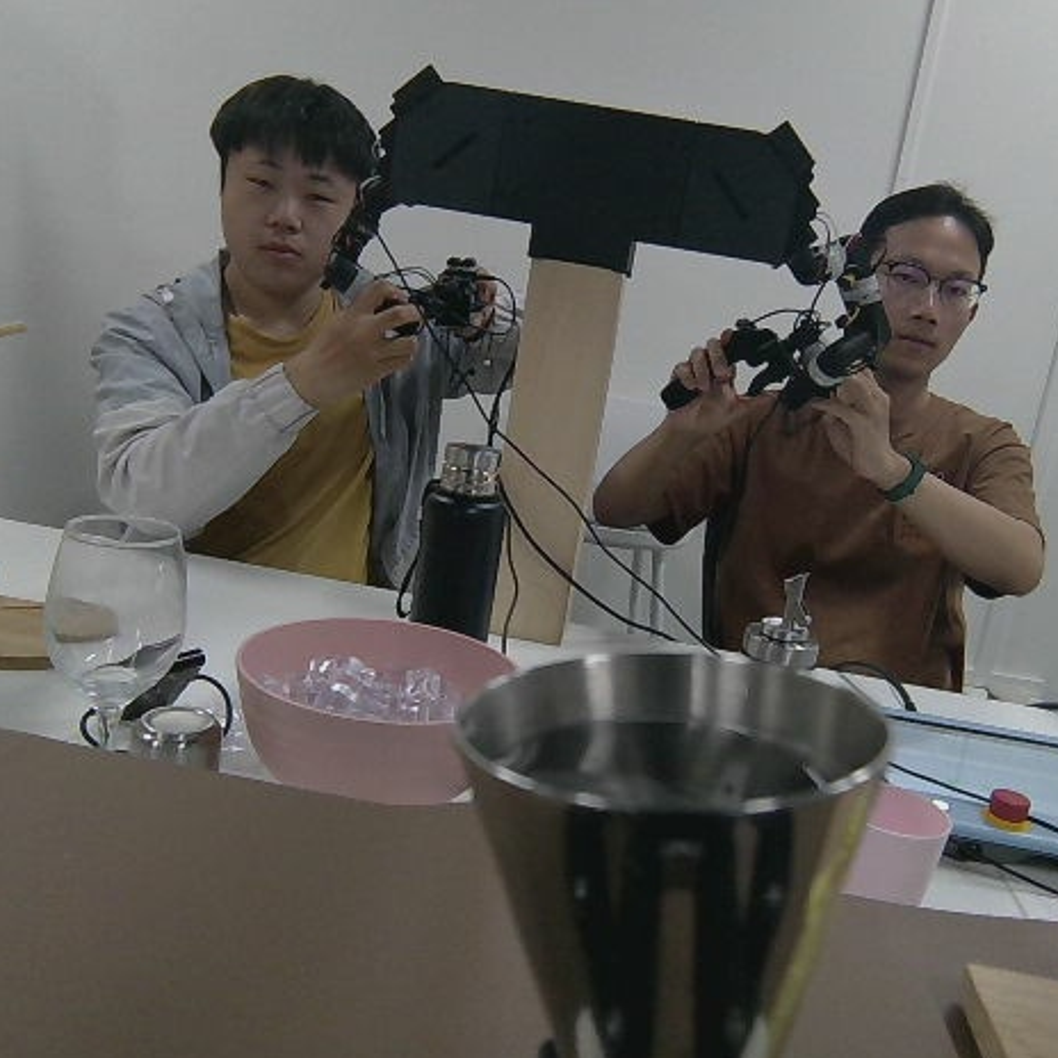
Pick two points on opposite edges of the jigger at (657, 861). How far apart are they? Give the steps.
Physical size ≈ 6.6 cm
Edges: (498, 861), (847, 861)
Apparent size = 847 − 498 = 349 px
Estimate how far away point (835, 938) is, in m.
0.473
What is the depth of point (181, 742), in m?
0.677
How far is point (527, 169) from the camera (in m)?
1.034
